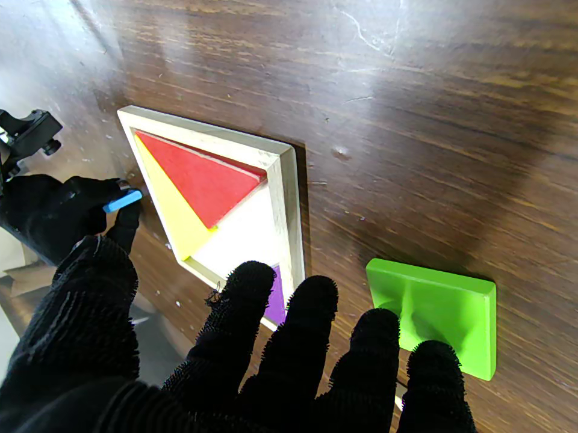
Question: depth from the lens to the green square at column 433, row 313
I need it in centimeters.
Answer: 14 cm

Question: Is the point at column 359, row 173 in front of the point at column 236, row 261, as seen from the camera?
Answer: Yes

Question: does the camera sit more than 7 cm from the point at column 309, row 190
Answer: Yes

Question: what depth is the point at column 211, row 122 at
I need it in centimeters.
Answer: 19 cm

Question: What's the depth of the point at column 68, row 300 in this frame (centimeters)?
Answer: 7 cm

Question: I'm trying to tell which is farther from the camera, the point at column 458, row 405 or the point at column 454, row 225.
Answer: The point at column 454, row 225

